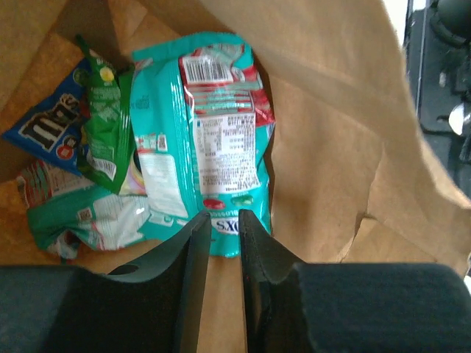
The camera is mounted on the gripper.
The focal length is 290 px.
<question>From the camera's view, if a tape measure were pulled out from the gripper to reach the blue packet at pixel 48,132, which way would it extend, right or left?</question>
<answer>left</answer>
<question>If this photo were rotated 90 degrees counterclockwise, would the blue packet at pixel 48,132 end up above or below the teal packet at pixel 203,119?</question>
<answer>below</answer>
